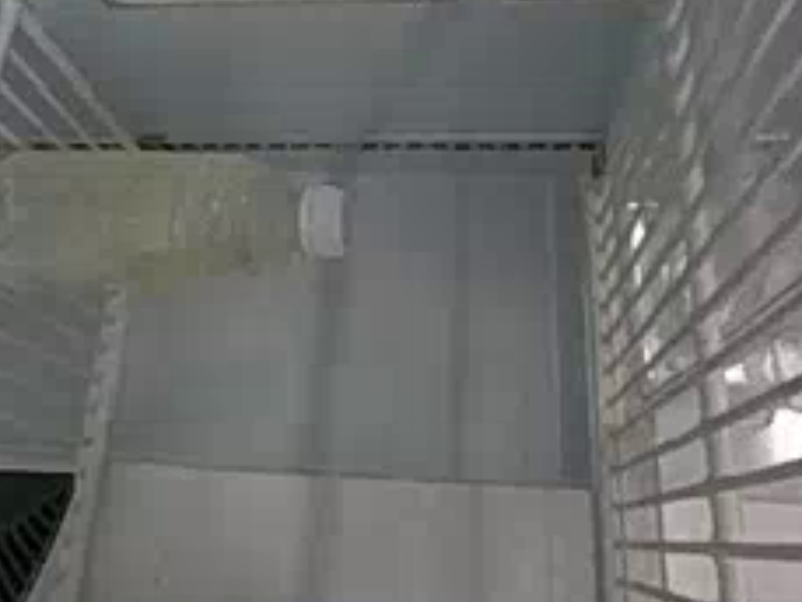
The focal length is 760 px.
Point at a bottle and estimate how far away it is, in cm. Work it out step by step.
Location: (152, 218)
Edges: (159, 154), (163, 283)
Size in the image = sqrt((163 - 159)^2 + (283 - 154)^2) = 129 px
Physical size: about 5.4 cm
Depth = focal length * physical size / size in the image = 760 * 5.4 / 129 = 31.8 cm
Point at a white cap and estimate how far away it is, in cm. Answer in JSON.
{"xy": [320, 201], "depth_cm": 31.5}
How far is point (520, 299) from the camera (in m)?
0.444
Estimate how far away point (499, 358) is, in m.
0.434
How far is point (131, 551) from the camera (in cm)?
40.6
